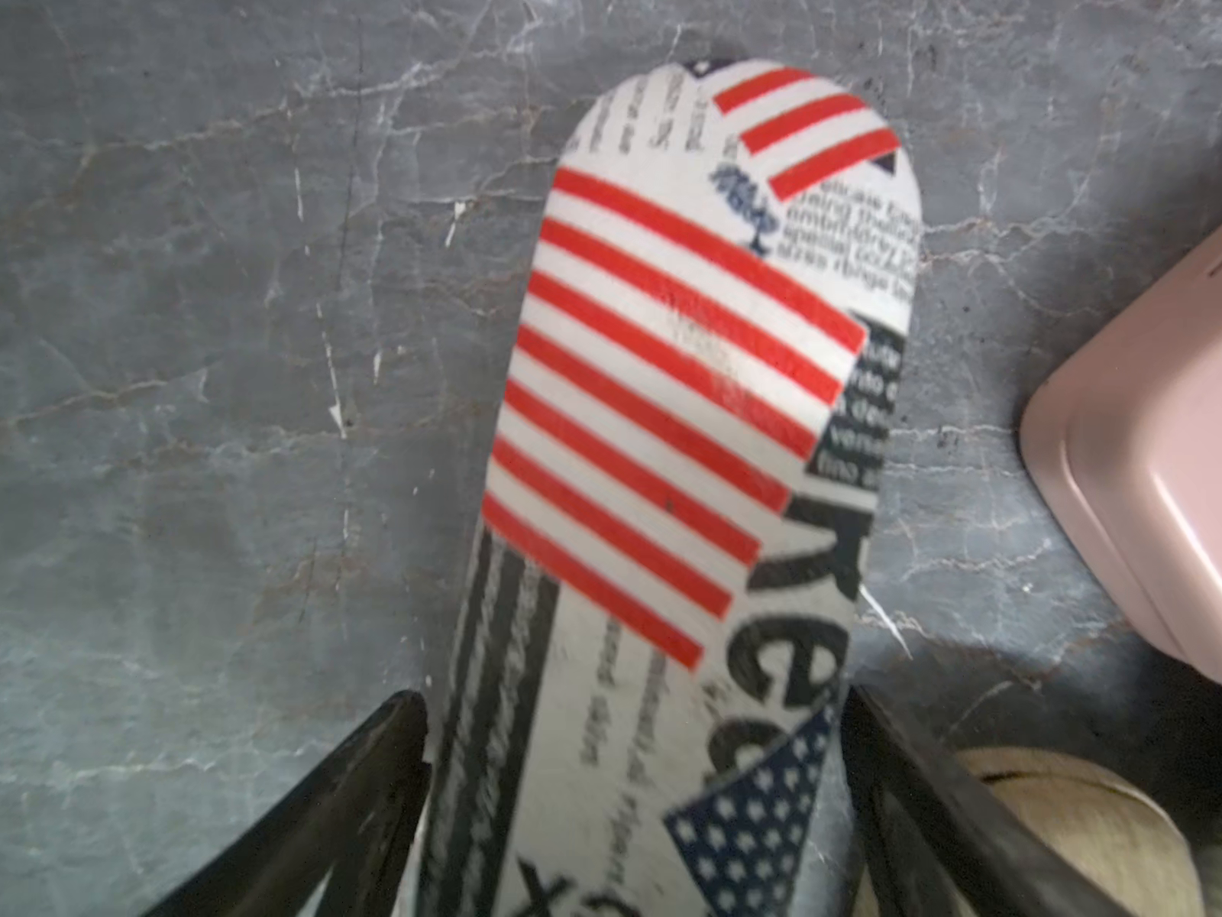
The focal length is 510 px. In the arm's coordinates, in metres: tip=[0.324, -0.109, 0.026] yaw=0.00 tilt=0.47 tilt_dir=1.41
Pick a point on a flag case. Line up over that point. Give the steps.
Flag case: pixel (699, 397)
Spot straight below the gripper: (637, 728)
Offset right in the picture ≈ 0.005 m
Offset up in the picture ≈ 0.056 m
Picture right, in the arm's axes = (cos(yaw), sin(yaw)) = (cos(0.00), sin(0.00)) = (1.000, 0.000)
Picture up, in the arm's axes = (-sin(yaw), cos(yaw)) = (0.000, 1.000)
Move = offset right × picture right + offset up × picture up = 0.005 × (1.000, 0.000) + 0.056 × (0.000, 1.000) = (0.005, 0.056) m
Target = tip + move = (0.324, -0.109) + (0.005, 0.056) = (0.329, -0.053) m
Distance to move = √(0.005² + 0.056²) = 0.056 m
Lined up before moving (within 0.02 m)? 0.056 ≥ 0.02, so no
